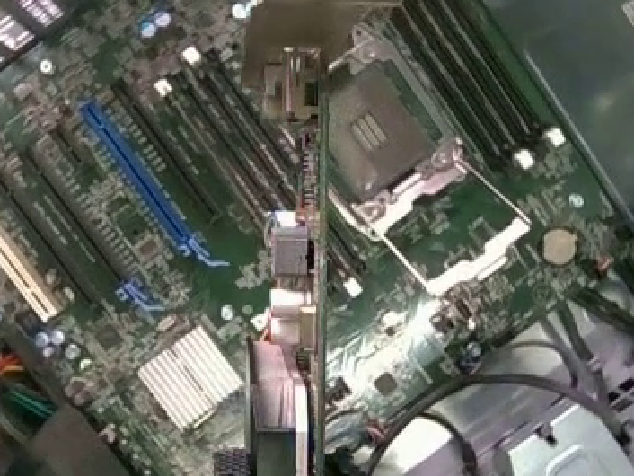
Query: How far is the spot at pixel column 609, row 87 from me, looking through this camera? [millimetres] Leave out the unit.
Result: 347
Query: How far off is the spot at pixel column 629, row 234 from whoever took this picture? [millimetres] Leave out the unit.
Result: 409
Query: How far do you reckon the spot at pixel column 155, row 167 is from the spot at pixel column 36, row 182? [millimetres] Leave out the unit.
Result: 65
